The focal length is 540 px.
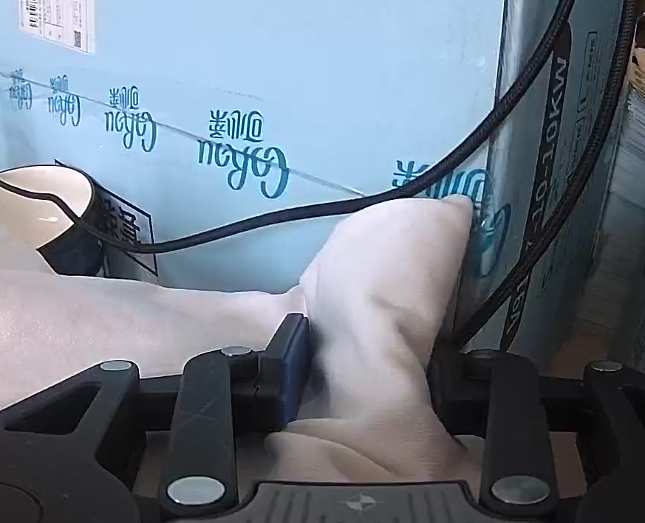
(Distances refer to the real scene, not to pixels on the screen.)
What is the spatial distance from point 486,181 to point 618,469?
8.9cm

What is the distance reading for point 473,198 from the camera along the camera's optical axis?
0.450 ft

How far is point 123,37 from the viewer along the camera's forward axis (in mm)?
230

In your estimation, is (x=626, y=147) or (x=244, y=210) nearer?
(x=244, y=210)

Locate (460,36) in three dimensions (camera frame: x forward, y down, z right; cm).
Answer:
(12.4, -5.5, 3.4)

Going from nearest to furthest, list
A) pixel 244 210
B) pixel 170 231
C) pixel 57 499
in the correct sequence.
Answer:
pixel 57 499
pixel 244 210
pixel 170 231

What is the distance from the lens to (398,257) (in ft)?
0.35

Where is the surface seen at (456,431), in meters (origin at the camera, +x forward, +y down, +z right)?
(0.089, 0.029, 0.022)

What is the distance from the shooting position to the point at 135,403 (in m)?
0.08

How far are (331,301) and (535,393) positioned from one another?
0.04 m

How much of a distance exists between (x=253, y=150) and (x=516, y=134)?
0.10m

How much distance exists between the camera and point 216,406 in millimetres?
77

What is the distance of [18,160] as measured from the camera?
1.300 feet

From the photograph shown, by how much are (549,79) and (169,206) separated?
0.18 metres

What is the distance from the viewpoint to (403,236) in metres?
0.11

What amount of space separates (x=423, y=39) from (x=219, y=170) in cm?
10.6

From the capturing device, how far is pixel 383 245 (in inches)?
4.27

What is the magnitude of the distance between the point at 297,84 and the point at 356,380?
105 mm

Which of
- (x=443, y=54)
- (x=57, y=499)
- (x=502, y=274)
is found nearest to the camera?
(x=57, y=499)

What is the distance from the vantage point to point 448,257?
10.9cm

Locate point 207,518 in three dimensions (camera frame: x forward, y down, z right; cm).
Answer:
(5.8, 3.0, -1.3)

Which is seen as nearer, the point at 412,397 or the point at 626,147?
the point at 412,397
